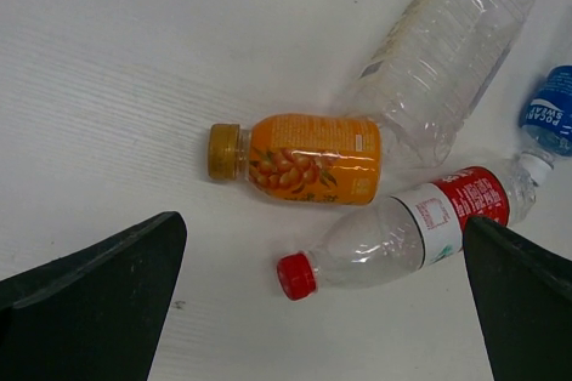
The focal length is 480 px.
Q1. Please, the length of the orange bottle? Reply in plain English.
A1. Roughly 11.5 cm.

Q2. What gripper opening do I need for the orange bottle? Reply in plain English.
A2. About 5.9 cm, judging by the image.

Q3. From where this photo was taken, how far away is the orange bottle? Reply in plain English.
A3. Depth: 31.3 cm.

